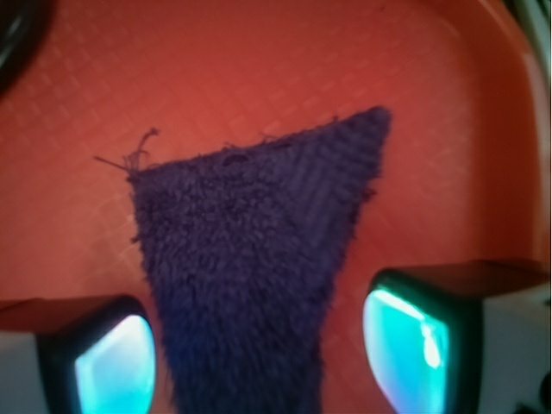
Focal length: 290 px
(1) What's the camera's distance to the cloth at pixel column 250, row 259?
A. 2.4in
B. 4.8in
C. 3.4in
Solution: C
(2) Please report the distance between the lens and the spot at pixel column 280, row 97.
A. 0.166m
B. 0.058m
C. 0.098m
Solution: C
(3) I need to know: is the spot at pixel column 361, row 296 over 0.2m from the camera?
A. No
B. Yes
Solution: A
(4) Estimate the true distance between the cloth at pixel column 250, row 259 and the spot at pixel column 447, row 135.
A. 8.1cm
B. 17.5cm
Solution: A
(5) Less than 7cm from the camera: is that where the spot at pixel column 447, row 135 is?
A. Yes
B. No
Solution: B
